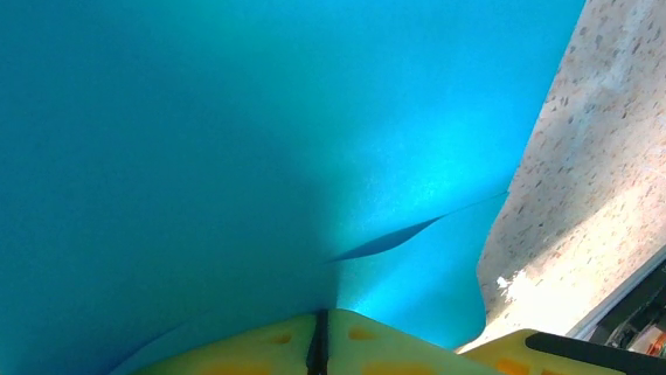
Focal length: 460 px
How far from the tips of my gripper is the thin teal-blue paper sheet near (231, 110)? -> 5.7 cm away.
